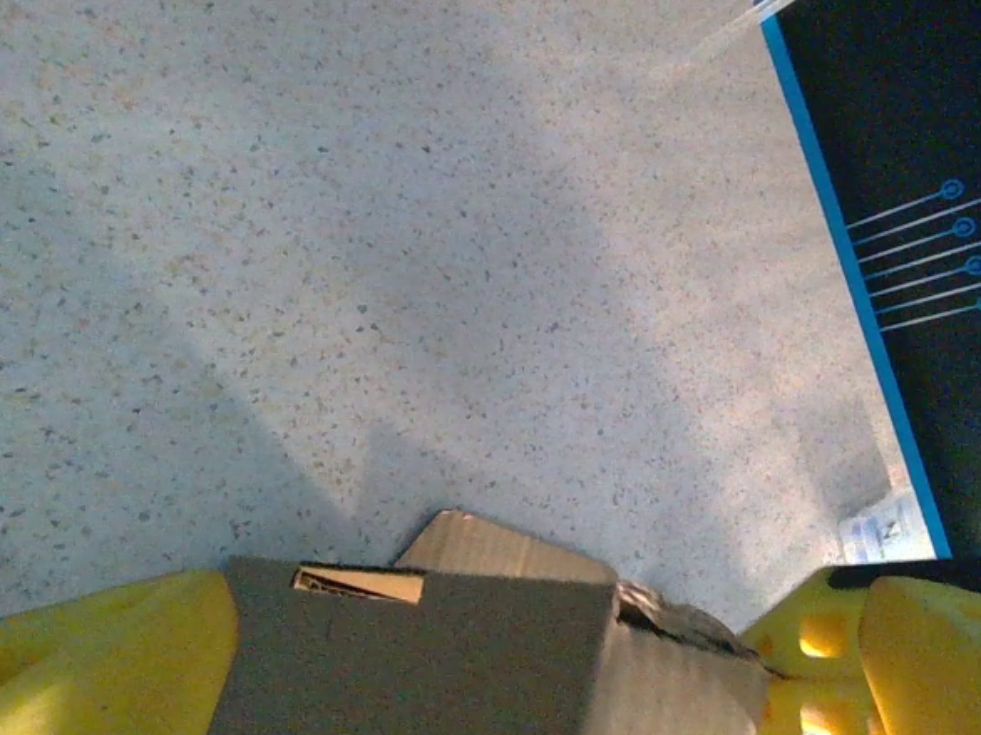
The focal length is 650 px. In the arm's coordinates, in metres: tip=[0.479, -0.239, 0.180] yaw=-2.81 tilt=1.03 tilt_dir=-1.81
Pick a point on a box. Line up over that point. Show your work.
Box: pixel (586, 673)
Spot straight below the gripper: (297, 602)
Gap right in the picture: about 0.015 m
Gap up in the picture: about -0.009 m
Picture right, in the arm's axes = (cos(yaw), sin(yaw)) = (cos(-2.81), sin(-2.81)) = (-0.946, -0.326)
Picture up, in the arm's axes = (-sin(yaw), cos(yaw)) = (0.326, -0.946)
Move = gap right * picture right + gap up * picture up = 0.015 * (-0.946, -0.326) + (-0.009) * (0.326, -0.946) = (-0.017, 0.004) m
Goal = tip + move = (0.479, -0.239) + (-0.017, 0.004) = (0.462, -0.235) m
Distance to move = sqrt((-0.017)^2 + 0.004^2) = 0.017 m
Already lined up (within 0.02 m)? 0.017 < 0.02, so yes
